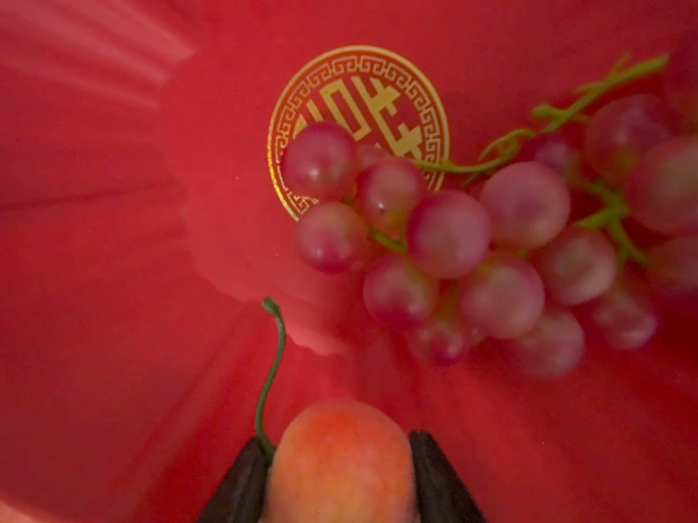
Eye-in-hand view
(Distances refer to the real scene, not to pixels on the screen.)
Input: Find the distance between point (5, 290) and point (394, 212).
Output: 111 mm
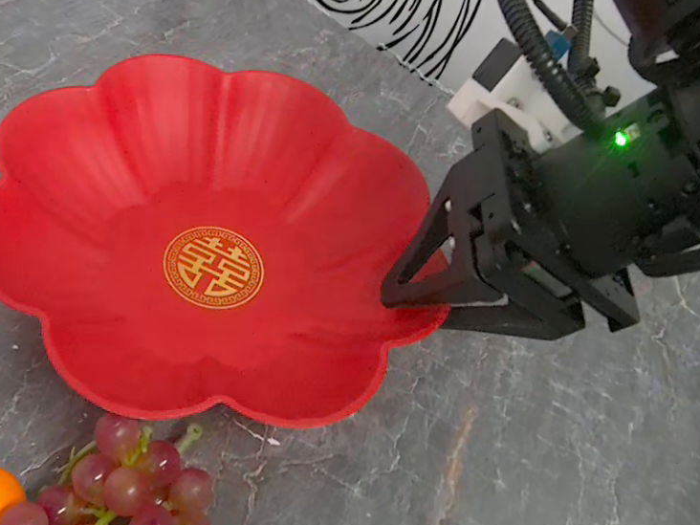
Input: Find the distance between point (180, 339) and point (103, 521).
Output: 110 mm
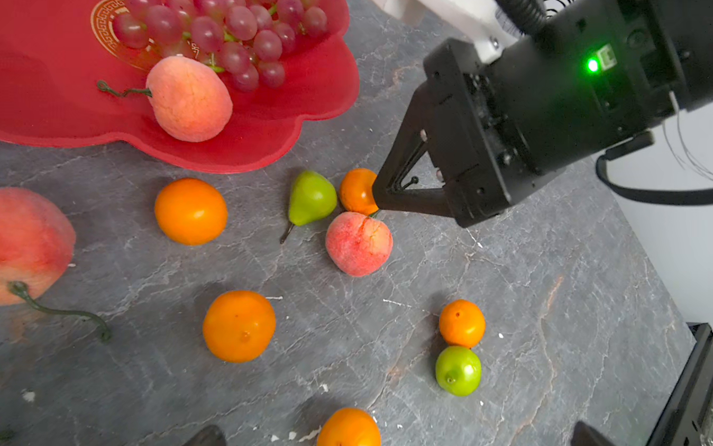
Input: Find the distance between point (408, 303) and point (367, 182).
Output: 87 mm
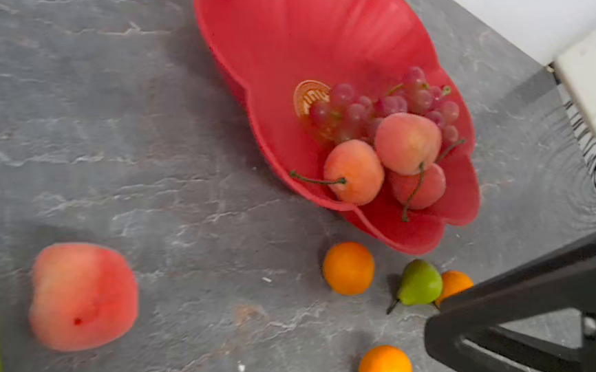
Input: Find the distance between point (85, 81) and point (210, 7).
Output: 80 mm
